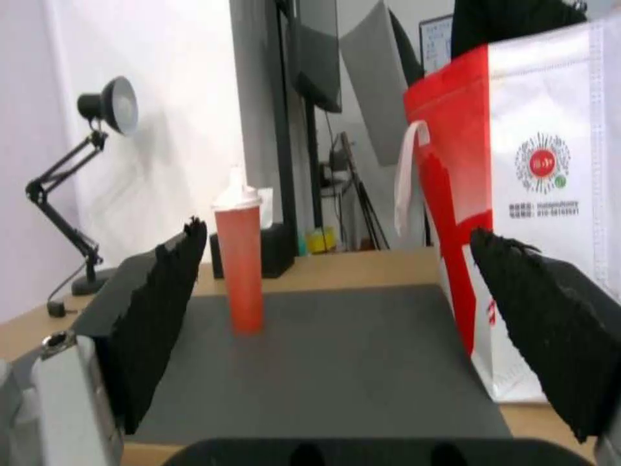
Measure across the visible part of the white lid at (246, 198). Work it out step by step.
Actual span ≈ 6.3 cm
Edge pixels: (226, 188), (258, 205)
Apparent span = sqrt((258 - 226)^2 + (205 - 188)^2) = 36 px
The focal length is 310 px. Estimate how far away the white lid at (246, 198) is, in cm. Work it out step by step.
Distance from the camera = focal length * actual span / apparent span = 310 * 6.3 / 36 = 54.2 cm
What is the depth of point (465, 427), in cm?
33.1
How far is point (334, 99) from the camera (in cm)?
150.5
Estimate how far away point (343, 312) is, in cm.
60.2
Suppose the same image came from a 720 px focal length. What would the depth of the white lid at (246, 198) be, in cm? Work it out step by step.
Distance from the camera = focal length * actual span / apparent span = 720 * 6.3 / 36 = 126.0 cm
